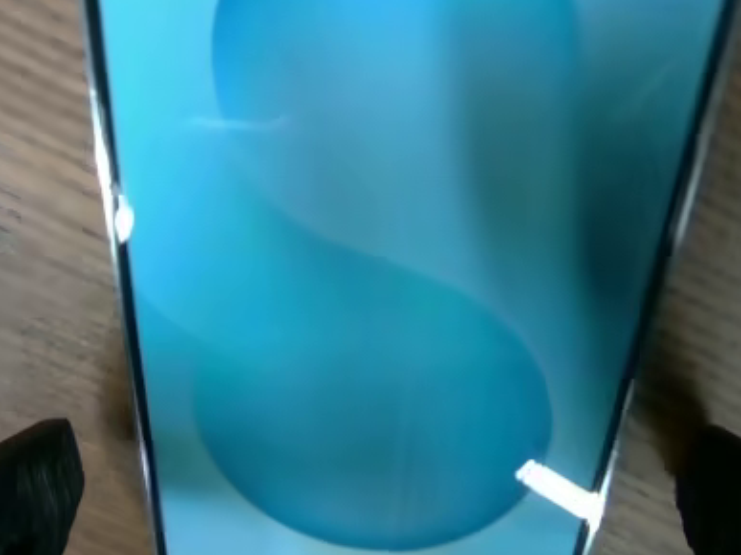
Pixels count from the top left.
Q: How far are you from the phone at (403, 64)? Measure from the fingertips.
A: 59 mm
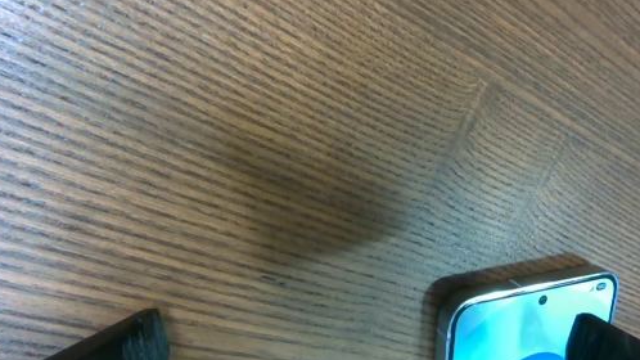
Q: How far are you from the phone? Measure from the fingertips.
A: 56 mm
